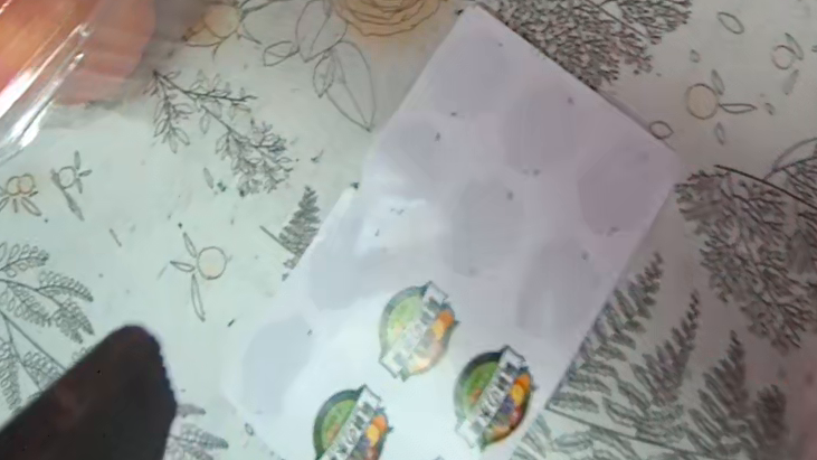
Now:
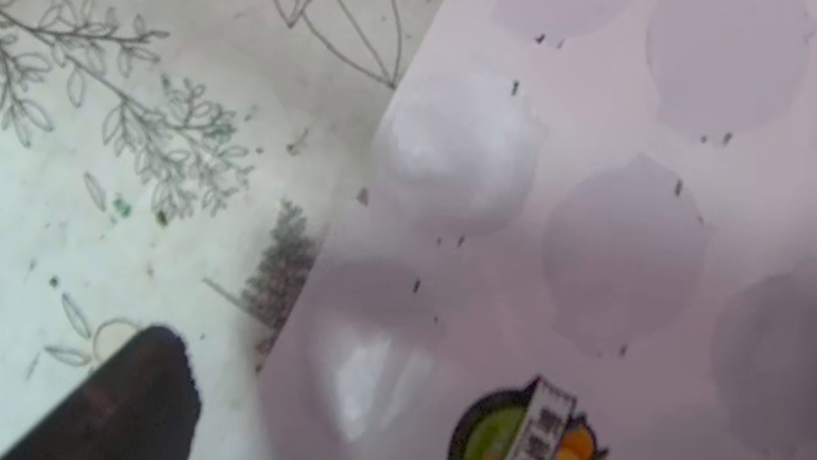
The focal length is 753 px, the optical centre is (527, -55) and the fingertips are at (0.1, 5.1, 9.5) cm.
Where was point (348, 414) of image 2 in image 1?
[331, 298]
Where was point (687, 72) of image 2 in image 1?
[521, 139]
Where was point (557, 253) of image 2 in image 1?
[447, 222]
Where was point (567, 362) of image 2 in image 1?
[446, 276]
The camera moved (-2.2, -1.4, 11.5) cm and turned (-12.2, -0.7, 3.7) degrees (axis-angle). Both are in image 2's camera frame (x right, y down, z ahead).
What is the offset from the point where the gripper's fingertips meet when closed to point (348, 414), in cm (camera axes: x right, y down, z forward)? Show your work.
Same point in image 1: (331, 298)
Lens distortion: small
Corrected for the turn = (331, 298) rotated by (12.2, 0.7, -3.7) degrees = (371, 127)
Parallax in y = 127 - 414 = -287 px
Pixels from centre = 127 - (-55) = 182 px
Depth = (focal length * move down - pixels from centre * move ahead) / parallax = (753 * (-1.4) - 182 * 11.5) / (-287) = (-1054.2 - 2093) / (-287) = -3147.2 / (-287) = 11.0 cm
Right of the camera: about -2.6 cm
Down from the camera: about 6.4 cm
From the fingertips = (right, down, depth) - fingertips = (-2.6, 6.4, 11.0) - (0.1, 5.1, 9.5) = (-2.7, 1.3, 1.5) cm
Is that point where the fingertips would close? maybe
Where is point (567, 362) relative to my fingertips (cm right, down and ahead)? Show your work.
Same point in image 1: (446, 276)
Lens distortion: small
Corrected for the turn = (446, 276) rotated by (12.2, 0.7, -3.7) degrees = (475, 102)
Parallax in y = 102 - 362 = -260 px
Pixels from centre = 102 - (-55) = 157 px
Depth = (focal length * move down - pixels from centre * move ahead) / parallax = (753 * (-1.4) - 157 * 11.5) / (-260) = (-1054.2 - 1805.5) / (-260) = -2859.7 / (-260) = 11.0 cm
Right of the camera: about 0.6 cm
Down from the camera: about 5.7 cm
From the fingertips = (right, down, depth) - fingertips = (0.6, 5.7, 11.0) - (0.1, 5.1, 9.5) = (0.5, 0.6, 1.5) cm
Is that point where the fingertips would close? maybe
